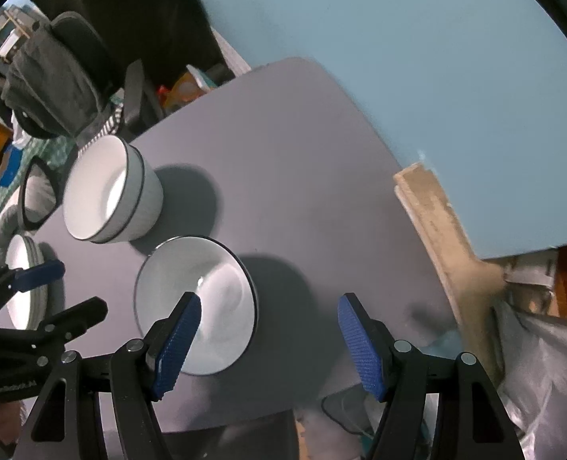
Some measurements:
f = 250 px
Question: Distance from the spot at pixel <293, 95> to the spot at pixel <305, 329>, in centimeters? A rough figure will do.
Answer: 26 centimeters or so.

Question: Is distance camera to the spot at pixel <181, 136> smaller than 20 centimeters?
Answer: no

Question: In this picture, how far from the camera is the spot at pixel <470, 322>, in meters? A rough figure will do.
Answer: The camera is 0.16 meters from the spot at pixel <470, 322>.

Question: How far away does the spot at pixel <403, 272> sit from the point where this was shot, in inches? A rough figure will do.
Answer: That's 8 inches.

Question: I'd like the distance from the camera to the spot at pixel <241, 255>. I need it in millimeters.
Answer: Close to 233 millimeters.

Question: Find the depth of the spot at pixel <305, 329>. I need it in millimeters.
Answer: About 213 millimeters.

